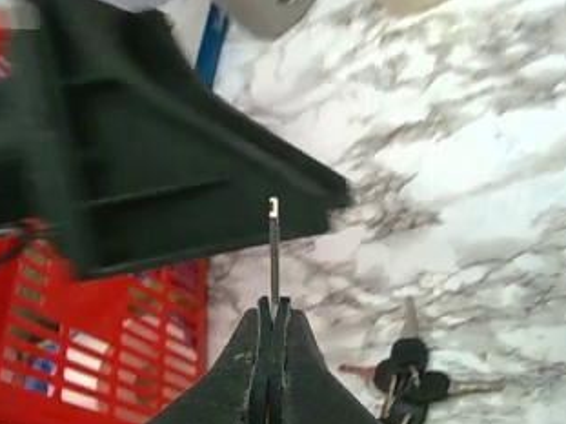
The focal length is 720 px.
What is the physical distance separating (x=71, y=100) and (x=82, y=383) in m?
0.392

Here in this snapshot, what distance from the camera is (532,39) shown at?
22.96 inches

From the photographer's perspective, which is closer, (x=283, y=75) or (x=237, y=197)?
(x=237, y=197)

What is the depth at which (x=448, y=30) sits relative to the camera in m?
0.653

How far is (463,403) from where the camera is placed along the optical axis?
0.467 m

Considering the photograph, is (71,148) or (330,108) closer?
(71,148)

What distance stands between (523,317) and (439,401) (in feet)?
0.261

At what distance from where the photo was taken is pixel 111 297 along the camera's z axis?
1.837ft

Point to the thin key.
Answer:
[272, 248]

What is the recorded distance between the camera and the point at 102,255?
0.760ft

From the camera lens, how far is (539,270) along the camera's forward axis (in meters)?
0.479

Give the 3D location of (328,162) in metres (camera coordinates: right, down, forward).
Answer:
(0.043, -0.045, 0.667)

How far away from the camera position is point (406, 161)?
60.6 centimetres

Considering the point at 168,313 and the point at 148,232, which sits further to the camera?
the point at 168,313

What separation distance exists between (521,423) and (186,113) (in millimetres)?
318

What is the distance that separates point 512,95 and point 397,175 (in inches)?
4.44

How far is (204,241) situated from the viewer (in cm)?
23.3

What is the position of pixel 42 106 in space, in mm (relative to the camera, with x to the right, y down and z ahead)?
(-74, -33, 224)
